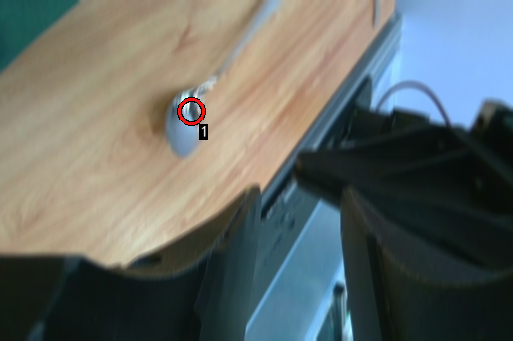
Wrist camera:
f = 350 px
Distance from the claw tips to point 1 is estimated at 14.2 cm.
